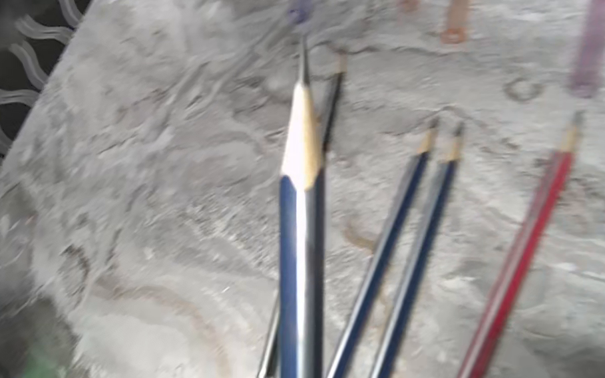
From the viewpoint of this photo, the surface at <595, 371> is 13.9 cm away.
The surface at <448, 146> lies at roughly 19.7 cm from the camera.
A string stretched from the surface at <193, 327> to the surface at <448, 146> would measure 15.6 cm.
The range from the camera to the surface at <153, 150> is 32.4 cm.
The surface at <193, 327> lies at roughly 23.8 cm from the camera.
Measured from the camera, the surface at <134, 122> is 35.4 cm away.
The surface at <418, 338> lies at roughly 17.2 cm from the camera.
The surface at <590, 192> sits 16.0 cm from the camera.
